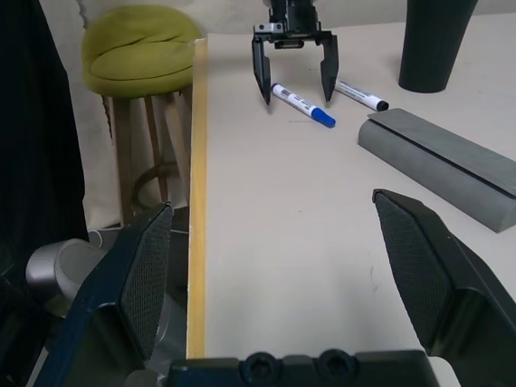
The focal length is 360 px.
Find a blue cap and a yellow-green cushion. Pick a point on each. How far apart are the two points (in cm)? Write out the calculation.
Blue cap: pixel (319, 114), depth ≈ 41.0 cm
Yellow-green cushion: pixel (138, 48), depth ≈ 91.8 cm
Offset across the image ≈ 46.0 cm
Depth offset = 91.8 − 41.0 = 50.8 cm
Total distance = √(offset across the image² + depth offset²) = √(46.0² + 50.8²) = 68.5 cm
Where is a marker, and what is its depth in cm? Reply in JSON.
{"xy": [291, 98], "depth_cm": 45.2}
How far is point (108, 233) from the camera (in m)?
1.422
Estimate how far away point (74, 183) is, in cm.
72.1
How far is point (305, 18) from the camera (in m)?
0.397
